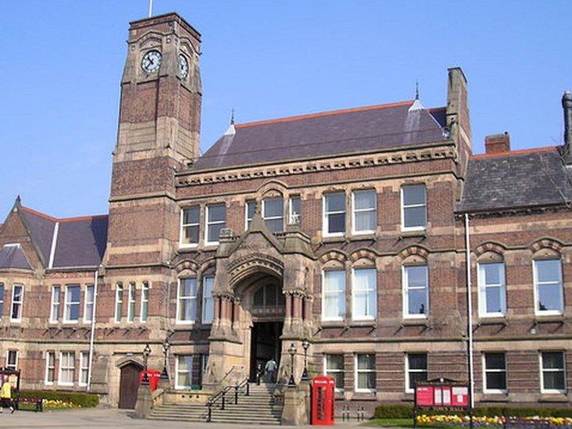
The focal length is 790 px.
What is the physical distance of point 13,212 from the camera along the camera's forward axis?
44374mm

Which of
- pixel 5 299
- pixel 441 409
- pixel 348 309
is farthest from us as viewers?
pixel 5 299

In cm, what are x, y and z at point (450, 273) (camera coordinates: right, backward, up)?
(693, -3334, -250)

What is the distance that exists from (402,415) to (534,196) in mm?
10776

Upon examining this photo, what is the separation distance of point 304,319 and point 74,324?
13771mm

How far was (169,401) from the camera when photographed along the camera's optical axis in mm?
33435

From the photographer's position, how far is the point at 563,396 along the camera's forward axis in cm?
3079

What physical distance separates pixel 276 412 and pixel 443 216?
10988 mm

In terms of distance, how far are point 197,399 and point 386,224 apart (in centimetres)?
1119

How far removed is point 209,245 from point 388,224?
9.26 m

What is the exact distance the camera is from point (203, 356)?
3755cm

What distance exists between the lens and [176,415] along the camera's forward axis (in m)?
31.8

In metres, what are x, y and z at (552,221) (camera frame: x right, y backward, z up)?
(10.94, -32.61, -0.29)

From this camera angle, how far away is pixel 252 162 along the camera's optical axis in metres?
39.4

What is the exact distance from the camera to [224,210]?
3907cm

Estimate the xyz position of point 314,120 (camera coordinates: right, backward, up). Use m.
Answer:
(1.49, -41.35, 4.92)

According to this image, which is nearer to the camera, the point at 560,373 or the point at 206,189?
the point at 560,373

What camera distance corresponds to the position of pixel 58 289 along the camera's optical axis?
42656 millimetres

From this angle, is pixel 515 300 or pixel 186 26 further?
pixel 186 26

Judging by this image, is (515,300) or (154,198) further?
(154,198)

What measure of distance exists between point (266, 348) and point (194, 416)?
8.32m

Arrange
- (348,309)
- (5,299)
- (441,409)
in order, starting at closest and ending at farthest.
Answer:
(441,409) < (348,309) < (5,299)

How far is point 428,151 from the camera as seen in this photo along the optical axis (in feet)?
114
